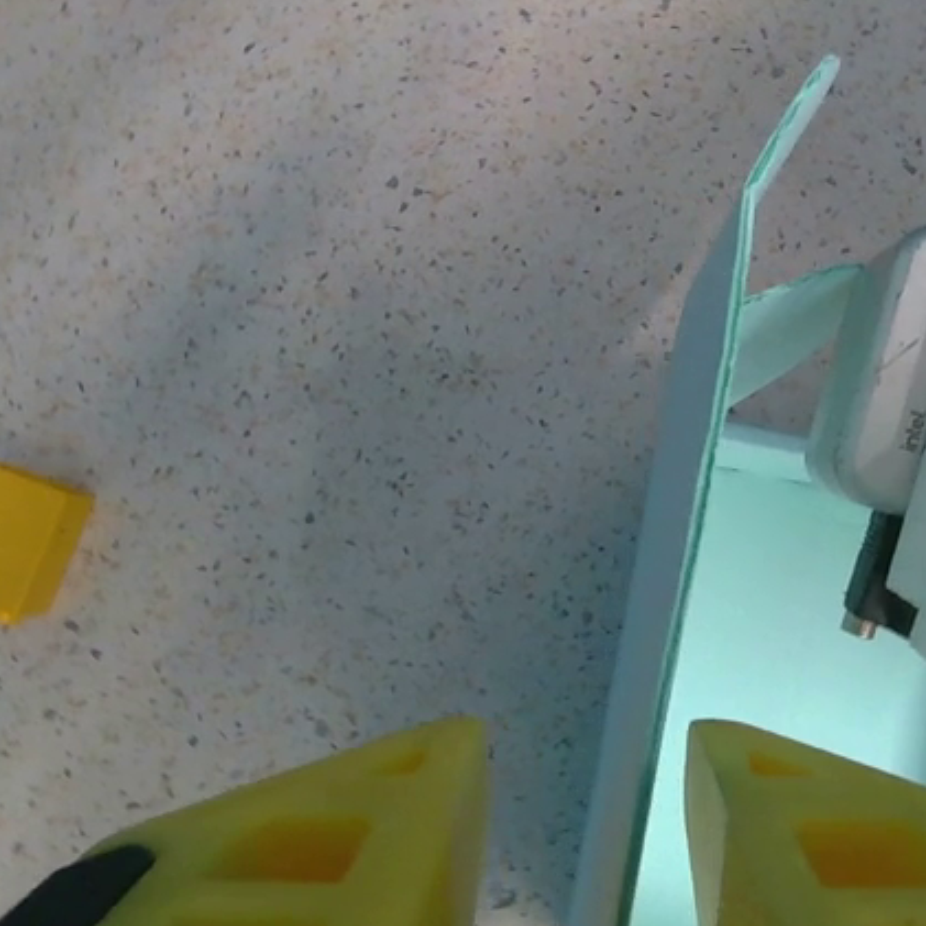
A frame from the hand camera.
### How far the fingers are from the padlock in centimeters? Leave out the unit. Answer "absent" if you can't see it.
absent

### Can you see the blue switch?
No.

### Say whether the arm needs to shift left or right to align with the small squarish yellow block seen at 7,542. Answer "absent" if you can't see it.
left

